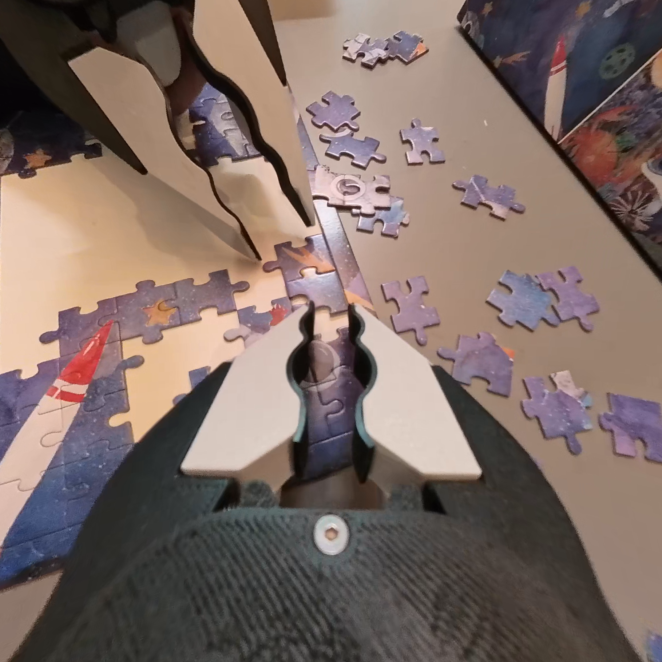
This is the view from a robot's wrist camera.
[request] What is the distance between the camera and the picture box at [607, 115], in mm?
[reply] 188
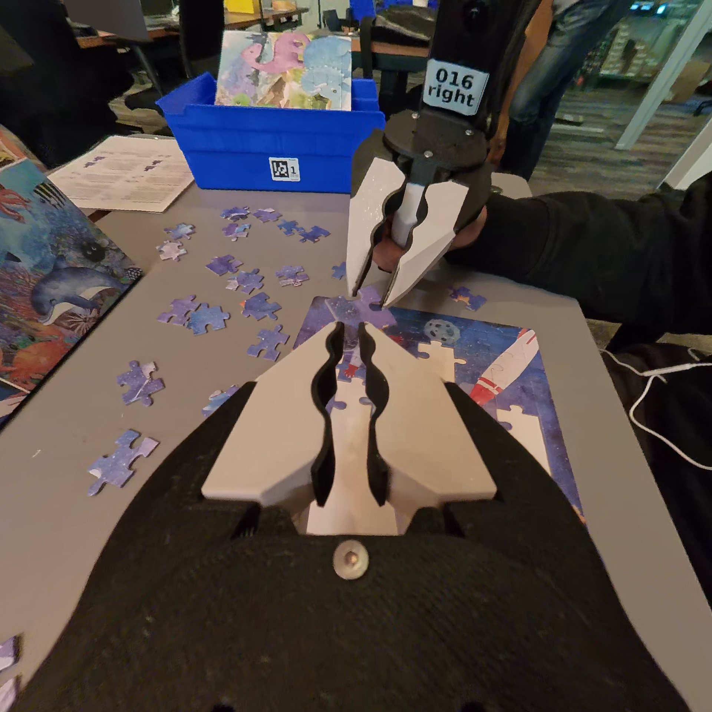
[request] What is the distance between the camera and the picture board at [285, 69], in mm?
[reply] 491
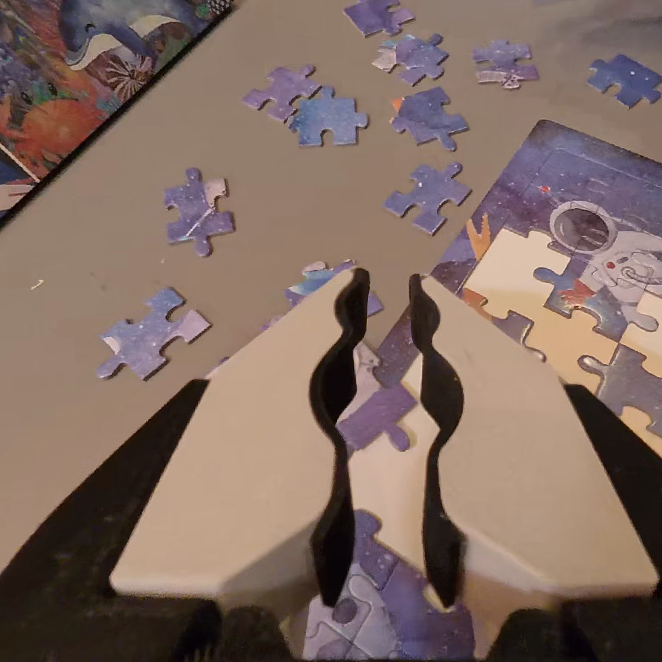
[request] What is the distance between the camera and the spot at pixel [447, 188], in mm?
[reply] 239
